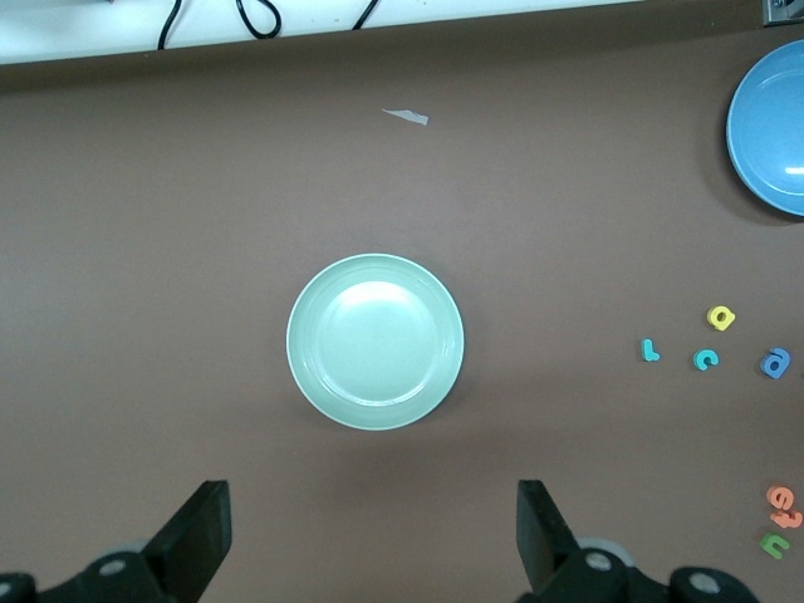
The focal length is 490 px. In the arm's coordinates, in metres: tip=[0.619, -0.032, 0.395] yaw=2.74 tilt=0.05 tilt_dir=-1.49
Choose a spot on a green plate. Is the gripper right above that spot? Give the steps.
Green plate: at (374, 329)
Where the gripper would land: (406, 347)
Gap right in the picture ≈ -0.036 m
Gap up in the picture ≈ 0.021 m
Picture right, in the arm's axes = (cos(yaw), sin(yaw)) = (cos(2.74), sin(2.74)) = (-0.920, 0.391)
Picture up, in the arm's axes = (-sin(yaw), cos(yaw)) = (-0.391, -0.920)
Move = gap right × picture right + gap up × picture up = -0.036 × (-0.920, 0.391) + 0.021 × (-0.391, -0.920) = (0.025, -0.033) m
Goal = tip + move = (0.619, -0.032) + (0.025, -0.033) = (0.644, -0.065) m
Length of the move = √(0.025² + (-0.033)²) = 0.041 m
Lined up (within 0.02 m)? 0.041 ≥ 0.02, so no
